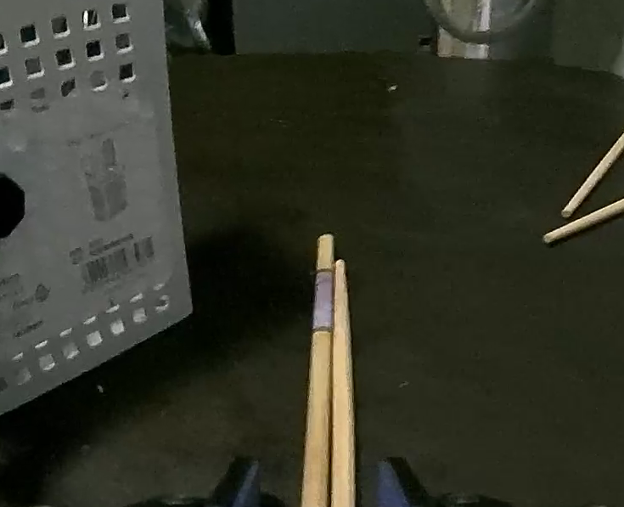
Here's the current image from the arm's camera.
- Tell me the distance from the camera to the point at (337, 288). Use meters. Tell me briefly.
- The point at (337, 288) sits about 0.249 metres away.
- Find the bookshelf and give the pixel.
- I can't spot any bookshelf.
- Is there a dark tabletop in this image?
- Yes.
